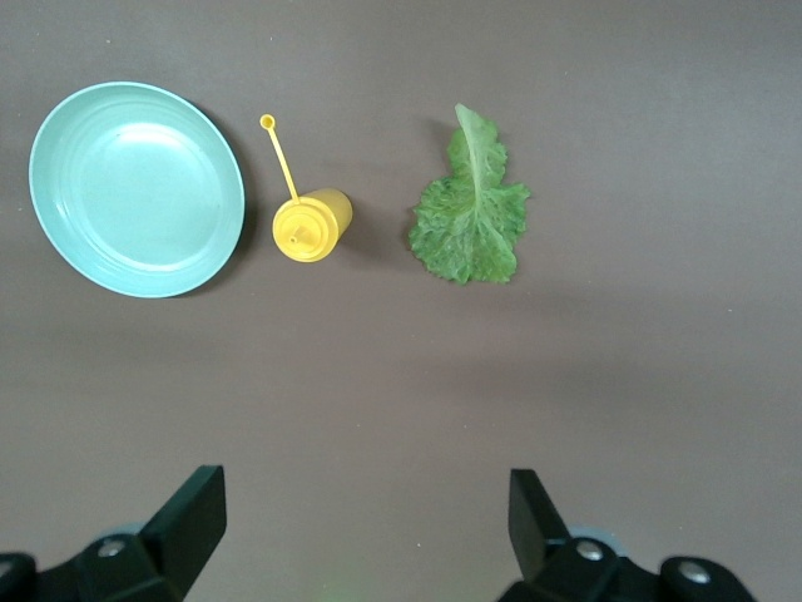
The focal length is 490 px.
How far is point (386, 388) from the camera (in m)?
0.535
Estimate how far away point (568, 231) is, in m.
0.493
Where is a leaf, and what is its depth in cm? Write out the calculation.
Pixel: (466, 232)
Opposite edges: (449, 278), (503, 145)
Apparent size = √((503 − 449)² + (278 − 145)²) = 144 px
Real size ≈ 13.9 cm
Distance = focal length × real size / apparent size = 490 × 13.9 / 144 = 47.3 cm
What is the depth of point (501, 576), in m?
0.607
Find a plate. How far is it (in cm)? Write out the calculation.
Pixel: (138, 193)
Opposite edges: (30, 189), (242, 189)
Apparent size = 242 − 30 = 212 px
Real size ≈ 19.7 cm
Distance = focal length × real size / apparent size = 490 × 19.7 / 212 = 45.5 cm
